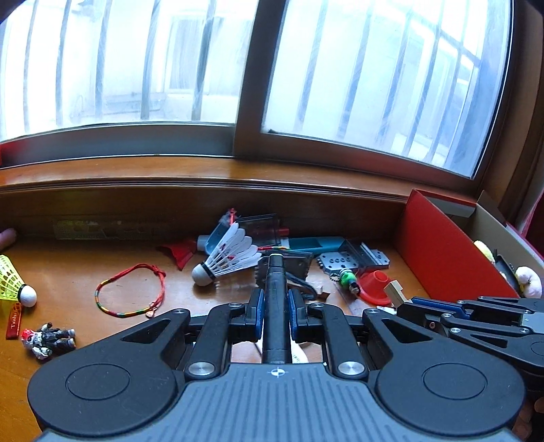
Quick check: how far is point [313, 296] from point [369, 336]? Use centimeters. 23.1 cm
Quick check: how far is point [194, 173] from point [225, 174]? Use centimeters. 4.5 cm
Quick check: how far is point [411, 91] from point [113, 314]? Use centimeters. 79.8 cm
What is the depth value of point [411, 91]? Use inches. 21.7 in
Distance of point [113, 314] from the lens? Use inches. 9.2 in
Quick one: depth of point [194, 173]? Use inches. 13.4 in
